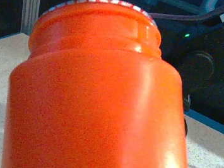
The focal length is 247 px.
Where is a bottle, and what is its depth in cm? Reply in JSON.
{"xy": [88, 117], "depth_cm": 5.3}
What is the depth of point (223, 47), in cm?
24.7
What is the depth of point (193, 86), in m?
0.262
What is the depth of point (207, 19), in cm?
28.9
